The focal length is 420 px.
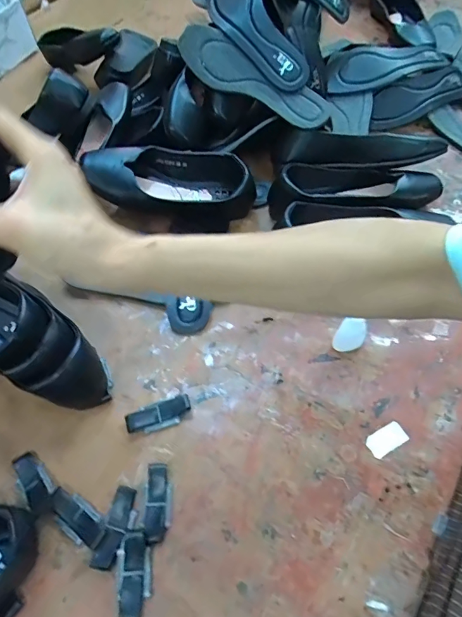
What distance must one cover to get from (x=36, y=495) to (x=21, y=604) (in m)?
0.084

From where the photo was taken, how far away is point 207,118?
613 millimetres

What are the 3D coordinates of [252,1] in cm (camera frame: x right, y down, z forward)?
(3.0, -42.5, 58.0)

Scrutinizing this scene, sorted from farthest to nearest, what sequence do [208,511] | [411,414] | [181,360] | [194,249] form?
[181,360] > [411,414] > [208,511] > [194,249]

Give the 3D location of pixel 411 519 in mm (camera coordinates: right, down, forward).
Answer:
(162, 189, 376)

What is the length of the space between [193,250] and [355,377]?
265mm

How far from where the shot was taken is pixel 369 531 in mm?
373

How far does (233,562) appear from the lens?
36.6 centimetres

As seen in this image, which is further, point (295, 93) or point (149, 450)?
point (295, 93)

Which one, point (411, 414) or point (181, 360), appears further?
point (181, 360)

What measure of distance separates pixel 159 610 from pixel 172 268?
0.951ft

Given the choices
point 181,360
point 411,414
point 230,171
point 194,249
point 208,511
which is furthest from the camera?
point 230,171

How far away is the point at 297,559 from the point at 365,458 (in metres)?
0.111

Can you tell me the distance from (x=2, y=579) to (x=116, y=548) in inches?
3.67

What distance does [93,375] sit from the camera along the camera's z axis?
440 millimetres

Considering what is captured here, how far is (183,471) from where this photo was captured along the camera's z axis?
406 mm

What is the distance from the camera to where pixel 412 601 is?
13.57 inches

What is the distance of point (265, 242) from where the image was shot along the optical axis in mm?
277

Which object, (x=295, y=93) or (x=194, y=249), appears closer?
(x=194, y=249)

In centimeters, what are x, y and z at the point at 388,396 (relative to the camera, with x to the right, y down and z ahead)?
(16.5, 9.2, 43.8)

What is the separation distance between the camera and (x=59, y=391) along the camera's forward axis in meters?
0.417

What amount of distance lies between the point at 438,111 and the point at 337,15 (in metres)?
0.217

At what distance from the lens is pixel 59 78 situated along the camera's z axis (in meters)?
0.568
